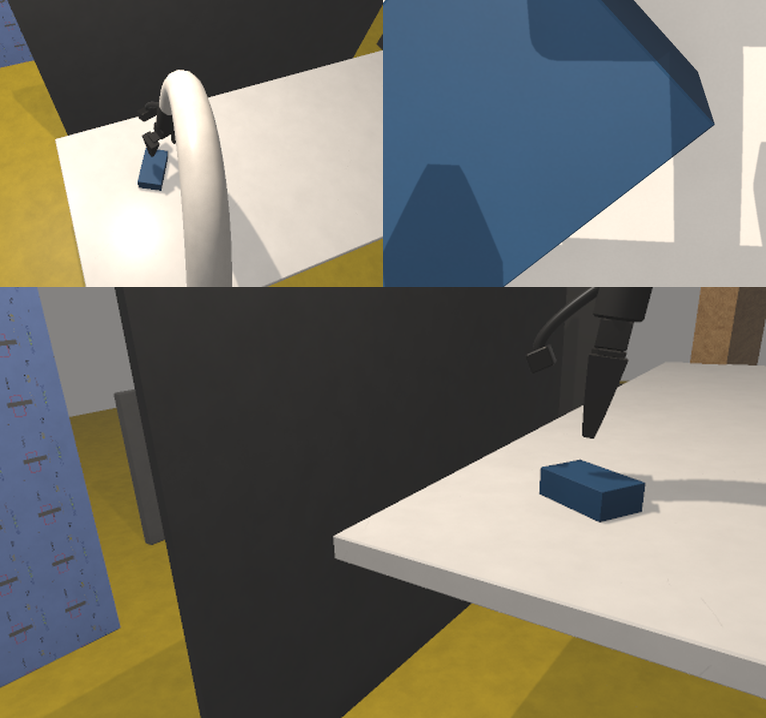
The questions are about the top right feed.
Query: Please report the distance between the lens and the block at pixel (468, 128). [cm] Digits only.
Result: 12.5
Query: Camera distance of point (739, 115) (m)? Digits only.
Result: 0.156
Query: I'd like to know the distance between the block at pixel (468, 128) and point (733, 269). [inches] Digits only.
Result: 3.7
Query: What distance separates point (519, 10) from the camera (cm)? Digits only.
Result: 11.4
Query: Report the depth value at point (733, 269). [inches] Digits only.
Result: 6.9
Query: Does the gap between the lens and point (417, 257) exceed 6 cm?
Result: yep
